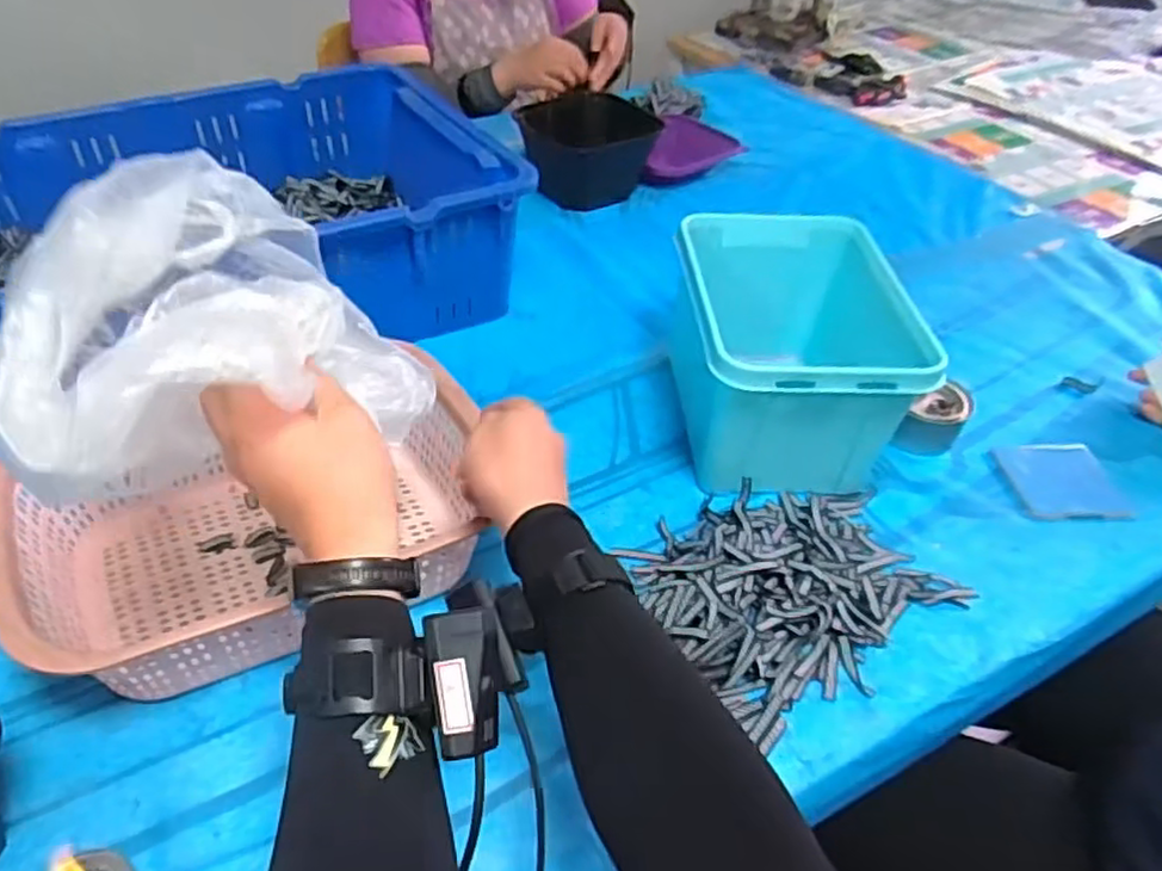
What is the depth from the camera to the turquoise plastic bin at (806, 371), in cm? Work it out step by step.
Opposite edges: (806, 215), (806, 494)
True size across the view ≈ 27.2 cm
Apparent size = 494 - 215 = 279 px
Focal length ≈ 790 px
Distance from the camera = focal length · true size / apparent size = 790 · 27.2 / 279 = 77.0 cm
